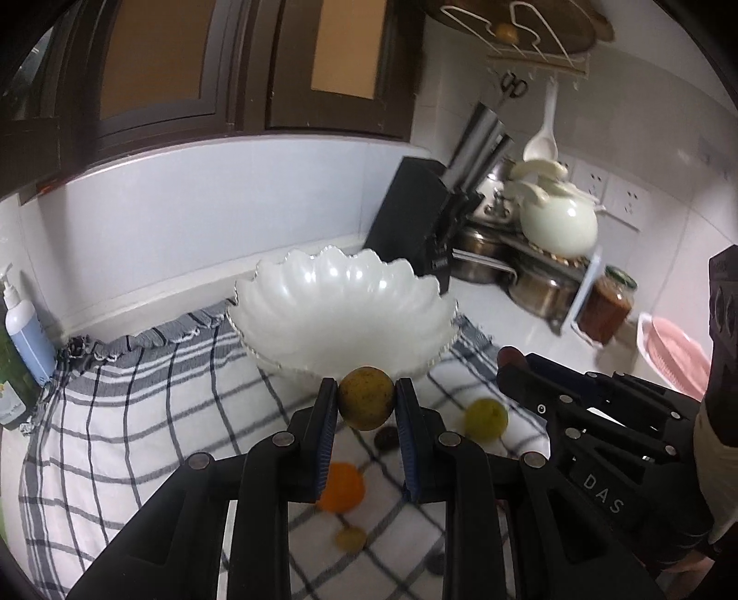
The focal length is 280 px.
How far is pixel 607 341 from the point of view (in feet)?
1.377

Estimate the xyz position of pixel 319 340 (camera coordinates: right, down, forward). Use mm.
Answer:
(-60, 35, 364)

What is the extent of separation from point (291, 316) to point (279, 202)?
7.32 inches

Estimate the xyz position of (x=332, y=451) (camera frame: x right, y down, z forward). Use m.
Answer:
(-0.031, 0.129, 0.244)

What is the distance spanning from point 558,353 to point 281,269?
475 millimetres

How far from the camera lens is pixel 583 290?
36.9 cm

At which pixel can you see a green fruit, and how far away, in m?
(484, 418), 0.247 m

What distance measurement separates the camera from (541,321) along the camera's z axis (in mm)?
477

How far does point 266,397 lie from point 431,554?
22.8 cm

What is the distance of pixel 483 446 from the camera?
0.841 ft

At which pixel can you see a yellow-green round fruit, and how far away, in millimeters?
(367, 404), 109 millimeters

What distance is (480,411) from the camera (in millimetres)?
252

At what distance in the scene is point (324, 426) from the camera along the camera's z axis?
87 mm

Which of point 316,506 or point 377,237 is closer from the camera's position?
point 316,506

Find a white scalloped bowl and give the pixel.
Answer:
(341, 309)

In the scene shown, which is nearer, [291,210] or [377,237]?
[291,210]

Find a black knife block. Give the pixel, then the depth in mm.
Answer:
[415,221], 413 mm

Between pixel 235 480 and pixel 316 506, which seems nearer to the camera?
pixel 235 480

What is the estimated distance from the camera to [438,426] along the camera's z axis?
8.5cm

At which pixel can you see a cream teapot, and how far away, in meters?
(558,221), 0.368 meters

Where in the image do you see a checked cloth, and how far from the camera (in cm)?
(137,415), 22.6 cm

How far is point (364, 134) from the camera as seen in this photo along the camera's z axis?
50.5cm

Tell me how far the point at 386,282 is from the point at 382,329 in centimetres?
8.8
